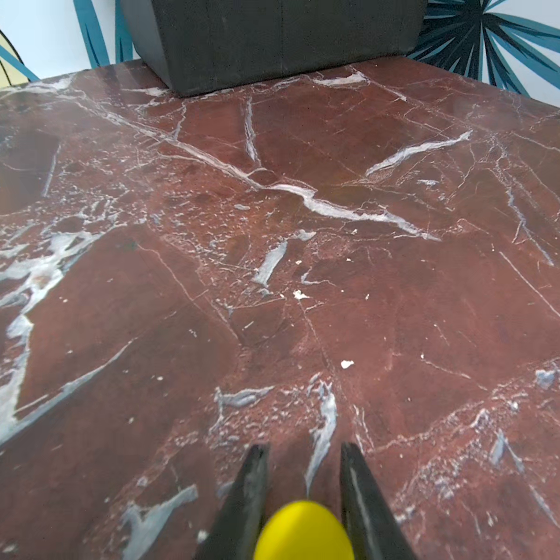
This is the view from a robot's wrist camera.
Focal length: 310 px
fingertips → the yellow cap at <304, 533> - 2 centimeters
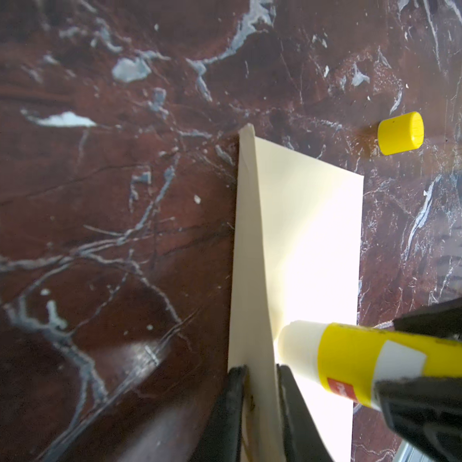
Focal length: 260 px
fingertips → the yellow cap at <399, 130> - 19 centimeters
